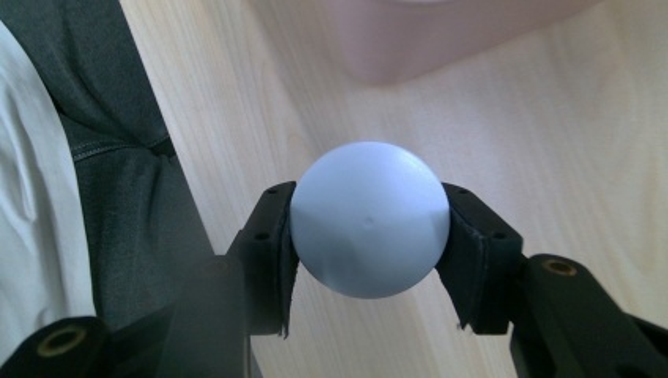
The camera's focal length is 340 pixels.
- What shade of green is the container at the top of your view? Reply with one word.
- Pink
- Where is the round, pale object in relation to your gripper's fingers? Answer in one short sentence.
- It is between the two black fingers.
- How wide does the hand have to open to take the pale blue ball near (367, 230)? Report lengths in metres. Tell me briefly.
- To fit around the pale blue ball near (367, 230), the fingers should spread 0.040 metres.
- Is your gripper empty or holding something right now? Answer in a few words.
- Holding something.
